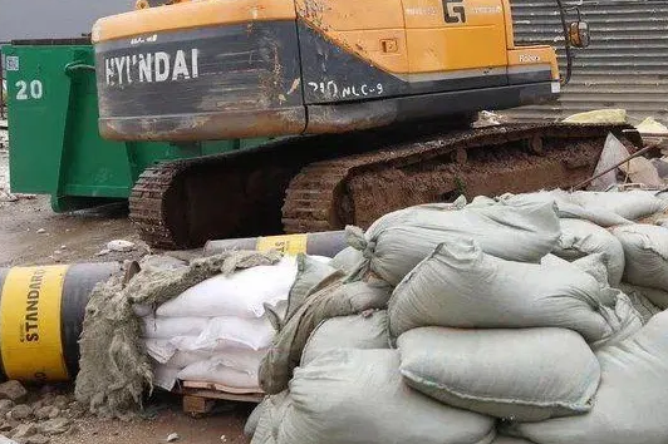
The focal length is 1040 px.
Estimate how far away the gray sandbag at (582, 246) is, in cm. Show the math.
Edges: (560, 226), (625, 264)
Real span ≈ 25.8 cm
Span in the image = √((625 - 560)² + (264 - 226)²) = 75 px
Depth = focal length × real span / span in the image = 1040 × 25.8 / 75 = 357.8 cm
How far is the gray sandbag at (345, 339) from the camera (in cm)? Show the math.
Edges: (301, 357), (391, 338)
Real span ≈ 25.5 cm
Span in the image = √((391 - 301)² + (357 - 338)²) = 92 px
Depth = focal length × real span / span in the image = 1040 × 25.5 / 92 = 288.3 cm
